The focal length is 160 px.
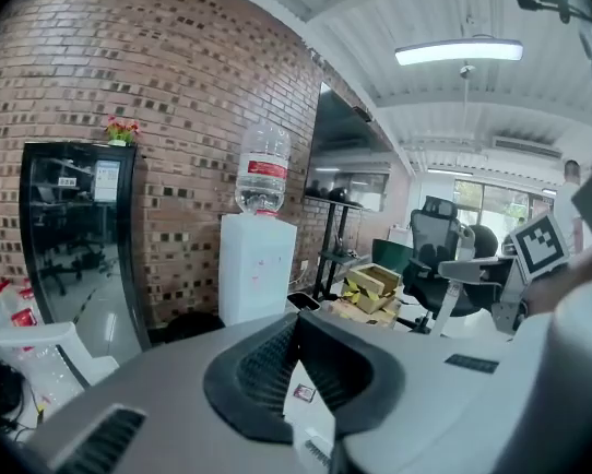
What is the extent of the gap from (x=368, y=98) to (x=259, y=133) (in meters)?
2.301

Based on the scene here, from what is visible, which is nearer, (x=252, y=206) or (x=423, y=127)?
(x=252, y=206)

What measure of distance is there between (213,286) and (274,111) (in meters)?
1.314

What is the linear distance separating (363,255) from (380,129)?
2241 millimetres

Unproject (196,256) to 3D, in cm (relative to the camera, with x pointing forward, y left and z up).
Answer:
(92.1, 60.7, -12.3)

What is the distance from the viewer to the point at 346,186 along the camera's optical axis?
1.139 meters

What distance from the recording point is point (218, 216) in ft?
3.164

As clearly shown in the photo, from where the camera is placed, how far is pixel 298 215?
4.741ft

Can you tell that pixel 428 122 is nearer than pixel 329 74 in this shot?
No

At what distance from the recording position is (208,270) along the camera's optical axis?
0.996m

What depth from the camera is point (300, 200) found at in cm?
141.6

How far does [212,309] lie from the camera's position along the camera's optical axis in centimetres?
107.7

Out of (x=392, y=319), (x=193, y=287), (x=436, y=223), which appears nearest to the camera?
(x=193, y=287)

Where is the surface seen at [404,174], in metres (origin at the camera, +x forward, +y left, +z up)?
(4.010, -3.133, 1.778)

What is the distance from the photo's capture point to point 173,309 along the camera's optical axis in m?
0.878

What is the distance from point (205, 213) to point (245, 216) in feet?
1.014

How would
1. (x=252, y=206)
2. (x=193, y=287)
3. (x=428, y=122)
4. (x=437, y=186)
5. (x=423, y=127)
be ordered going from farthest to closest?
1. (x=437, y=186)
2. (x=423, y=127)
3. (x=428, y=122)
4. (x=193, y=287)
5. (x=252, y=206)

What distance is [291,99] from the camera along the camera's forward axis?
1057 mm

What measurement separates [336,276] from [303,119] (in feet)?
6.247

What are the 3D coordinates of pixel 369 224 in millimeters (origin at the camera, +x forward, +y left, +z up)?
(2709, -1283, 210)

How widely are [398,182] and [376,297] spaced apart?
3.692 meters

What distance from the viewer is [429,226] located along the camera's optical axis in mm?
1222
